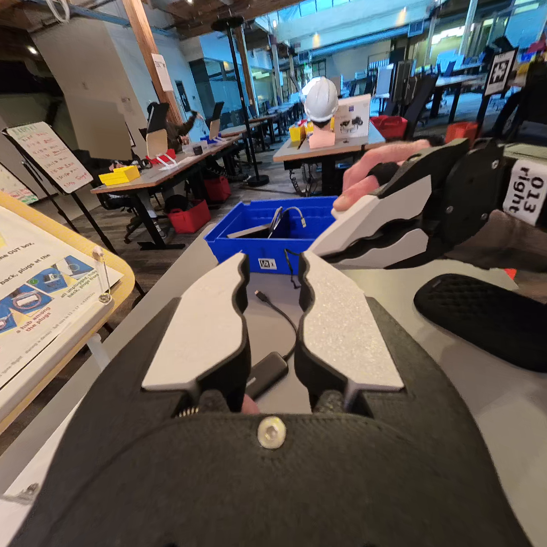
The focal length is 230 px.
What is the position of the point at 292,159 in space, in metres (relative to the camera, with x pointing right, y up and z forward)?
(0.137, 0.825, 1.655)

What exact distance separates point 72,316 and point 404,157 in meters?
0.366

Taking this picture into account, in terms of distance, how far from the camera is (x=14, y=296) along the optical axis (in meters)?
0.238

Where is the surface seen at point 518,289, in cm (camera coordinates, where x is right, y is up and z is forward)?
(41.6, -2.6, 39.1)

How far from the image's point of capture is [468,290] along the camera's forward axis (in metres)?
0.384

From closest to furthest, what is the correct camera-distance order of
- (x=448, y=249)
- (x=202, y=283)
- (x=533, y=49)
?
(x=202, y=283) < (x=448, y=249) < (x=533, y=49)

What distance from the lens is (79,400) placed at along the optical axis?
0.372 m

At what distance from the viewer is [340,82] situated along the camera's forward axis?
165.98 inches

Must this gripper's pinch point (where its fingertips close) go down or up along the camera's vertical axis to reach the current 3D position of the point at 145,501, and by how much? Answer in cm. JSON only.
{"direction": "down", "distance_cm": 5.1}

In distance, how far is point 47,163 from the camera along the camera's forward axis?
116.7 cm

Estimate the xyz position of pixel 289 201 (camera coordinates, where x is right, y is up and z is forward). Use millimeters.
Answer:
(44, 195, 621)

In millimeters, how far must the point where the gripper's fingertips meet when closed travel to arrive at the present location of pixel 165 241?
2905

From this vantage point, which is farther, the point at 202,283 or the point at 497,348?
the point at 497,348

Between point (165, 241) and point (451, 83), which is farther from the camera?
point (451, 83)

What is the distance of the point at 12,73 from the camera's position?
16.342 feet

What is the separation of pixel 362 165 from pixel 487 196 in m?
0.096

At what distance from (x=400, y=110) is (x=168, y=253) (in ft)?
9.482

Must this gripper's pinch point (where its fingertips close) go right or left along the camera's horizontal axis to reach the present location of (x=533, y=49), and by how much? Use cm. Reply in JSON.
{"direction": "right", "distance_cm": 444.7}

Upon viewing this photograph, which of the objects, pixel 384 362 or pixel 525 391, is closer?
pixel 384 362

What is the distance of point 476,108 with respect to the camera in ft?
14.983

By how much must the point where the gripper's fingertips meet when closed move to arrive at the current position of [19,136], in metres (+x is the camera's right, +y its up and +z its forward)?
(-1.198, 0.634, 0.941)

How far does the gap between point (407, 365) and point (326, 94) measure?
176.9 centimetres

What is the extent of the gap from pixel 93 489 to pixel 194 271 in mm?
603

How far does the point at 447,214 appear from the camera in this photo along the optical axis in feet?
0.568

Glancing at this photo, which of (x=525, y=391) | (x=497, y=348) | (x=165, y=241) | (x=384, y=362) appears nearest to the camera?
(x=384, y=362)

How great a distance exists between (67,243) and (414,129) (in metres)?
2.578

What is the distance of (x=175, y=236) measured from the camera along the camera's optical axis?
2.782 m
